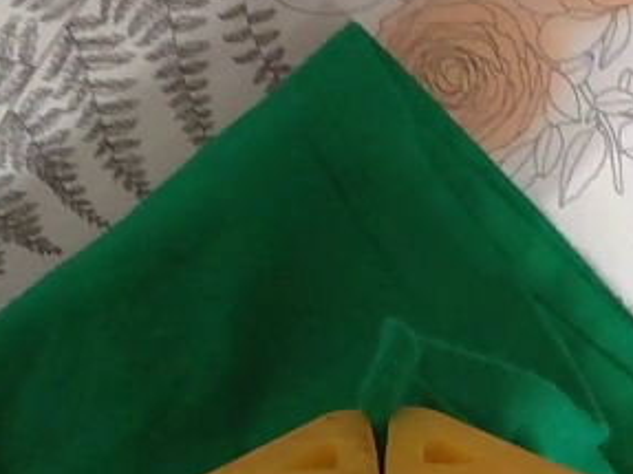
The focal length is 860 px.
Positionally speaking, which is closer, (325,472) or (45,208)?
(325,472)

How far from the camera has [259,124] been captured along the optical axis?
0.621 ft

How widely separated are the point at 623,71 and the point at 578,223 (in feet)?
0.11

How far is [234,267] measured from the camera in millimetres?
193

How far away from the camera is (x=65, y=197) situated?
0.20 m

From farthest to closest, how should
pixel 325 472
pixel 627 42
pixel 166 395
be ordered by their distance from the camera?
pixel 166 395
pixel 627 42
pixel 325 472

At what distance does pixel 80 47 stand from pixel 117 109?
0.055 ft

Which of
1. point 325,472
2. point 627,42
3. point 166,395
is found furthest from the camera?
point 166,395

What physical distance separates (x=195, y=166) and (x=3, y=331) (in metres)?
0.06

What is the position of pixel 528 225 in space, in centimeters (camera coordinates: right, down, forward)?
(4.5, -0.2, 18.1)

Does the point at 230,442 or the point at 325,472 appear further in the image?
the point at 230,442

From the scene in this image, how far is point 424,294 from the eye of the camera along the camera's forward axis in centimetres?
18.3

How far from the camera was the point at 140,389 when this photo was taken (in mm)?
199

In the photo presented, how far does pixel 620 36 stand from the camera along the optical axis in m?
0.18

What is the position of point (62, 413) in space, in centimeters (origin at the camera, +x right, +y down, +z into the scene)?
(-5.7, 3.9, 20.2)

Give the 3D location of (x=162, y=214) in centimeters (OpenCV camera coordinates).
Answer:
(-3.4, -0.5, 19.3)

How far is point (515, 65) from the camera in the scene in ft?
0.59

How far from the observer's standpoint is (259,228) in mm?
191

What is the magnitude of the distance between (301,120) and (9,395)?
0.299 ft

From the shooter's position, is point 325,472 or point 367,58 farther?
point 367,58

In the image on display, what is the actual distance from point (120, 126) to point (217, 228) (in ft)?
0.11

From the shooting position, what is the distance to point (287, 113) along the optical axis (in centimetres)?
18.8

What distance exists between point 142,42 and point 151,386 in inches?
3.02
